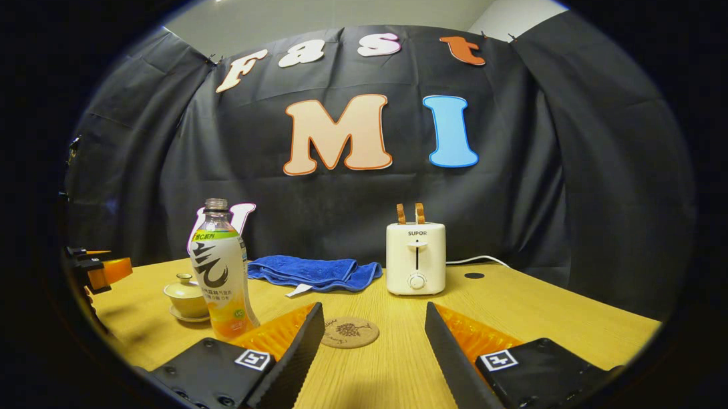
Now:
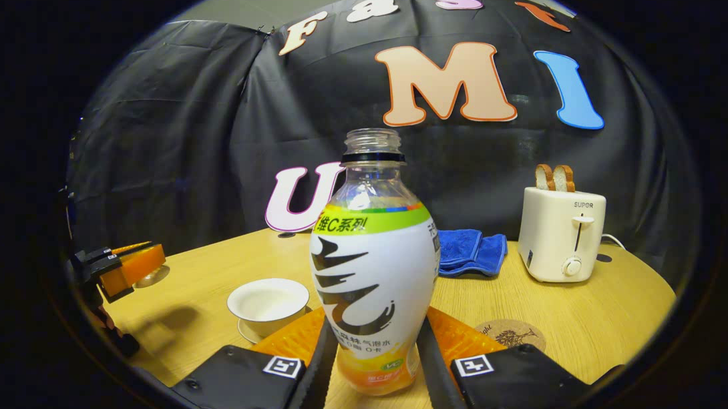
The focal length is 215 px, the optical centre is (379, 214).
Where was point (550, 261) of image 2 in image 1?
[396, 278]
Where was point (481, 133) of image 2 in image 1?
[360, 180]
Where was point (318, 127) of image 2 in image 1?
[235, 170]
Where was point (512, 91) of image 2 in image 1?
[392, 139]
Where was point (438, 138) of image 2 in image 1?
[326, 185]
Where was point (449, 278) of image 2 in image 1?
[322, 293]
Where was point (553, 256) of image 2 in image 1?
[398, 274]
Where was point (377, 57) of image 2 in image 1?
[287, 110]
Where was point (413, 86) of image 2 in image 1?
[310, 139]
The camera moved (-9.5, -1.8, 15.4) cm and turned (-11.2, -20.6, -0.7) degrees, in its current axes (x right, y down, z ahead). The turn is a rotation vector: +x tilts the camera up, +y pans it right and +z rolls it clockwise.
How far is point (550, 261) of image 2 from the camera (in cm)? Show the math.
Same point in image 1: (396, 278)
Lens distortion: too large to triangulate
Estimated depth: about 27.5 cm
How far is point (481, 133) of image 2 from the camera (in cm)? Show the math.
Same point in image 1: (360, 180)
Lens distortion: too large to triangulate
Estimated depth: about 51.2 cm
